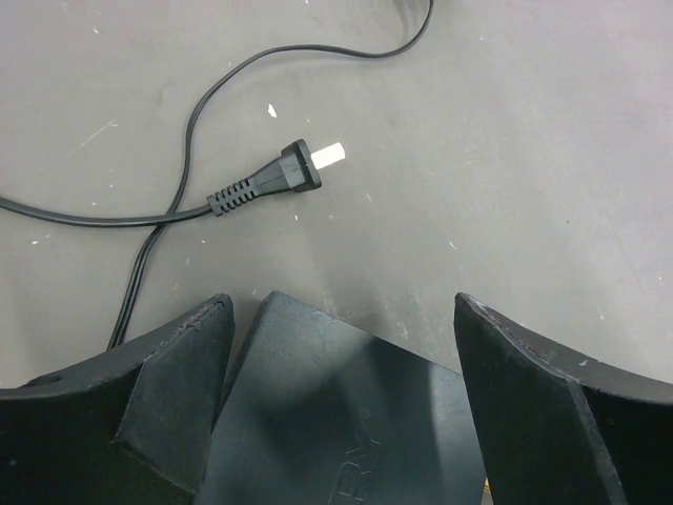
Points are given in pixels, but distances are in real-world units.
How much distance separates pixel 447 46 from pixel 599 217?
0.440 ft

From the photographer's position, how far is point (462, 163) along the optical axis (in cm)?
21.6

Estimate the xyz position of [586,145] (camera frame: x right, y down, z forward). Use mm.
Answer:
(152, -67, 253)

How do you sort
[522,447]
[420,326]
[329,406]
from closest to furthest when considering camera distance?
[522,447]
[329,406]
[420,326]

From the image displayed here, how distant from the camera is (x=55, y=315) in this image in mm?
139

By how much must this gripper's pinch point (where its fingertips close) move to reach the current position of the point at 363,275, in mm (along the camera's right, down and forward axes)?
(8, -9, 32)

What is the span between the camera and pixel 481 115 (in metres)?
0.229

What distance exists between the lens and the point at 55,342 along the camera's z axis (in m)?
0.137

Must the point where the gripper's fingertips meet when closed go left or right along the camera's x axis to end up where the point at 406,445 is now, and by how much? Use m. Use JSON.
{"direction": "right", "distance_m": 0.021}

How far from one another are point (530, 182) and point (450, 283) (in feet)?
0.274

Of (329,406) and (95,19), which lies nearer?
(329,406)

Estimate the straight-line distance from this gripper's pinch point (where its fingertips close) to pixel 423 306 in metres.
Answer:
0.053

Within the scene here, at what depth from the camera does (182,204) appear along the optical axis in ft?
0.535

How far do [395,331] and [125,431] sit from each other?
12.1 centimetres

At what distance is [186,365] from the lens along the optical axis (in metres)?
0.106

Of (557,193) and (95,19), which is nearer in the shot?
(95,19)

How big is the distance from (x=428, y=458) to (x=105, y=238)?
14.0 cm

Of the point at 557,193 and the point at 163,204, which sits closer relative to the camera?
the point at 163,204

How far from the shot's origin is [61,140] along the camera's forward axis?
15.3 cm

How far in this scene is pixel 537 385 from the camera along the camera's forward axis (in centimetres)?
8.4

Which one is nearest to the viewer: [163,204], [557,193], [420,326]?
[163,204]

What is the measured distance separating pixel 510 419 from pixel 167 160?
15.1 centimetres

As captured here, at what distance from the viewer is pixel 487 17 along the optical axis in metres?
0.251

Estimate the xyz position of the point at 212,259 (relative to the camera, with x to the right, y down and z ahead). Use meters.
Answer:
(-0.051, 0.002, 0.161)

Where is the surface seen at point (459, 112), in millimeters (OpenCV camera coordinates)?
(64, -77, 224)

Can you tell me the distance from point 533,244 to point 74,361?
8.41 inches

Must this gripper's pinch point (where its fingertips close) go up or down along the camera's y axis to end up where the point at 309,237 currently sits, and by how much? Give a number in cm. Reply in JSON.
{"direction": "up", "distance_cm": 2.6}
